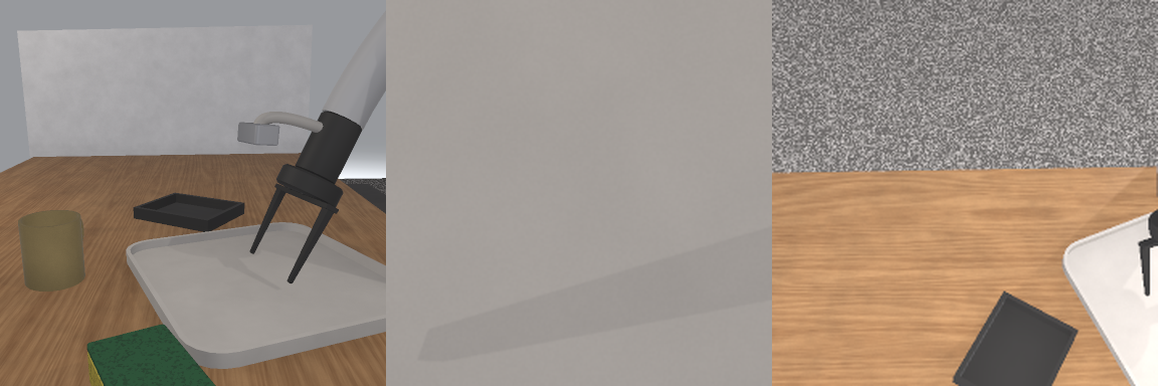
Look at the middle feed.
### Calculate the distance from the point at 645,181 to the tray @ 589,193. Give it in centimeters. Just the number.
1.2

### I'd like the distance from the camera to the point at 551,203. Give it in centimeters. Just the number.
16.8

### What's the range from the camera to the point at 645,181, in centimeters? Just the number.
16.8

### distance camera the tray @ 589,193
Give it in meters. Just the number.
0.168

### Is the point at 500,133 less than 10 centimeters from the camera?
no

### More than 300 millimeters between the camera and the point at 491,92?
no

